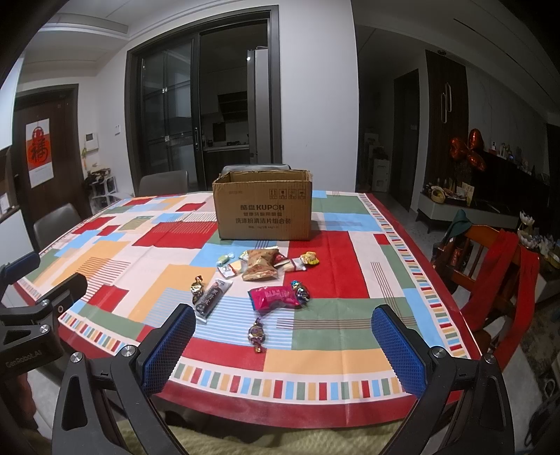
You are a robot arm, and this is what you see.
| larger camera distance the foil candy seen at (257, 334) or the black stick packet seen at (211, 299) | The black stick packet |
| the spot at (270, 387) distance to camera | 21.9 centimeters |
| more distant: the tan bag seen at (260, 267) or the open cardboard box seen at (263, 213) | The open cardboard box |
